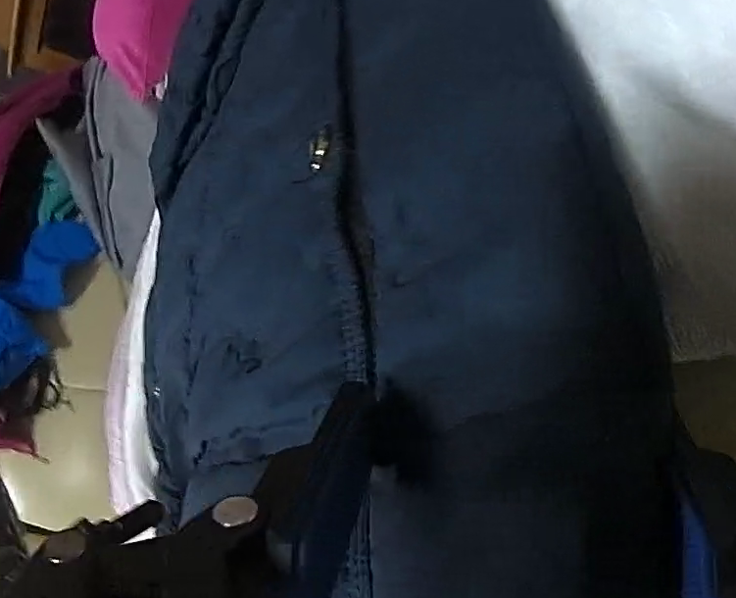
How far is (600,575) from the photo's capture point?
0.300 feet

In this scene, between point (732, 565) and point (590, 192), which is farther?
point (590, 192)

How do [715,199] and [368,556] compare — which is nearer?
[715,199]

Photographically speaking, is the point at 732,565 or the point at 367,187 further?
the point at 367,187

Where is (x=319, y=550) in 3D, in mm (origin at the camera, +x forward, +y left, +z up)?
(88, 9, -39)

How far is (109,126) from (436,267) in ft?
3.239

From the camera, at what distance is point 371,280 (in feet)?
0.480

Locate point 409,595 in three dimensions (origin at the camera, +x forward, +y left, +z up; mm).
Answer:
(111, -6, -60)

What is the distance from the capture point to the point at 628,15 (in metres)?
0.110

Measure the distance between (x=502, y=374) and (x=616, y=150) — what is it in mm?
51

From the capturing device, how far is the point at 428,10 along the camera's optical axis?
6.24 inches

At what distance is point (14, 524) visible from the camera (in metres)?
0.354

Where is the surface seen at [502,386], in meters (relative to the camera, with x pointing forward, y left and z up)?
(0.112, -0.025, -0.017)

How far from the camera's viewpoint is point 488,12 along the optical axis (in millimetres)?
139

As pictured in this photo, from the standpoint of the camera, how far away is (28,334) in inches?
33.17

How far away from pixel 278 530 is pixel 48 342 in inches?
37.62

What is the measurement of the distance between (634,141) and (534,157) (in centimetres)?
2.1

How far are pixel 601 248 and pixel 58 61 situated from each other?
1.504 metres

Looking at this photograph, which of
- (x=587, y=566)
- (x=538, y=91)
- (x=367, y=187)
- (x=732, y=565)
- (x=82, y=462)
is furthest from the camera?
(x=82, y=462)

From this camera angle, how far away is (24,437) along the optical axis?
83.3cm

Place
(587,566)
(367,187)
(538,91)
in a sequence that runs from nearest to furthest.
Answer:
(587,566) → (538,91) → (367,187)

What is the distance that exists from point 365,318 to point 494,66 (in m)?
0.067

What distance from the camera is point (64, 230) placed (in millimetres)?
968
